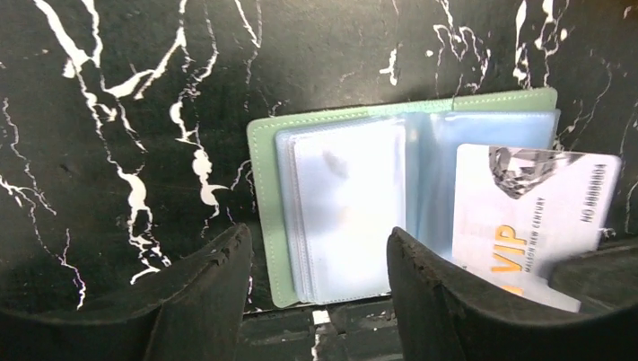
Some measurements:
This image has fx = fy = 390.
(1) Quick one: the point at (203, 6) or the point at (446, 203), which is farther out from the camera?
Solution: The point at (446, 203).
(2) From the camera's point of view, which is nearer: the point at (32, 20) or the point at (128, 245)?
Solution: The point at (32, 20).
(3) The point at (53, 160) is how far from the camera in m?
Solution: 0.174 meters.
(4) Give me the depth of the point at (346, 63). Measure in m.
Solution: 0.181 meters.
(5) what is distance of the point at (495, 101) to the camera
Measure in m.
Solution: 0.195 meters.
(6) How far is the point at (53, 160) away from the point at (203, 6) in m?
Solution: 0.096 meters.
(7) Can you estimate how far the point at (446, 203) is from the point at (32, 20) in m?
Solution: 0.200 meters.
